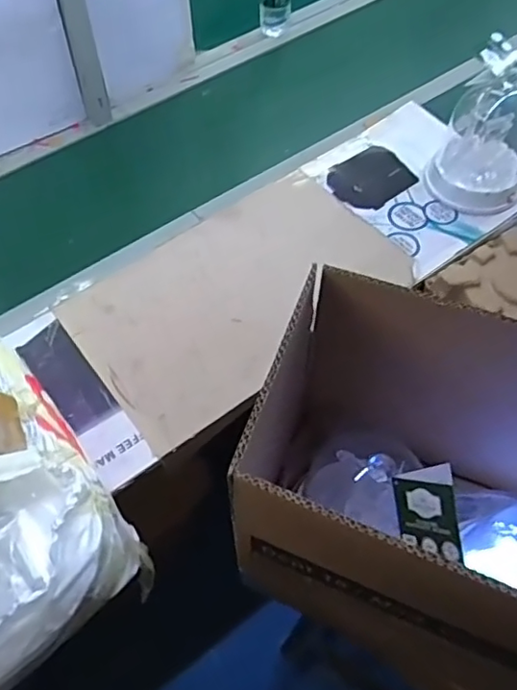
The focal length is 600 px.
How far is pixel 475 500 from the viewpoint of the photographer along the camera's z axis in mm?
736

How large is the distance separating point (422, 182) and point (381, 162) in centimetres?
8.1

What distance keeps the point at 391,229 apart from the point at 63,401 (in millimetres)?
586

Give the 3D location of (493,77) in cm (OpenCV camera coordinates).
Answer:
(36.4, -41.8, 94.0)

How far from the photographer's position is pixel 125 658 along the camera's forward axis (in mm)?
1263

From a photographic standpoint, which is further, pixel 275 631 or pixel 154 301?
pixel 275 631

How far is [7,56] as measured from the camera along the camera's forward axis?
97.9 centimetres

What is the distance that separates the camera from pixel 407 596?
486mm

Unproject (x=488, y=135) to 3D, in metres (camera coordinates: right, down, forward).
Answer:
(0.385, -0.354, 1.018)

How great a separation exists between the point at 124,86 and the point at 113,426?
2.337ft

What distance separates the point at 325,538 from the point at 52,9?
95.4 centimetres

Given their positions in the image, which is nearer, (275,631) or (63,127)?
(63,127)

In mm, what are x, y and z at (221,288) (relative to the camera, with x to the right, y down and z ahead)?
(-58, -87, 915)

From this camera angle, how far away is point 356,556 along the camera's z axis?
1.497 feet

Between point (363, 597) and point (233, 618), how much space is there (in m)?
0.839

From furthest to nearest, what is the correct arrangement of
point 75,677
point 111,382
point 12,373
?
1. point 75,677
2. point 111,382
3. point 12,373

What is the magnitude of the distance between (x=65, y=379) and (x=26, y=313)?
0.140 metres

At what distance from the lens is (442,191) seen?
103.5cm

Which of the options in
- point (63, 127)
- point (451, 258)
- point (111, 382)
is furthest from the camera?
point (63, 127)

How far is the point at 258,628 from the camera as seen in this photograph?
4.206ft

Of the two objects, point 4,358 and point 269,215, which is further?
point 269,215

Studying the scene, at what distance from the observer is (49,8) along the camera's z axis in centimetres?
95.5

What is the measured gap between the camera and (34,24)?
964 mm
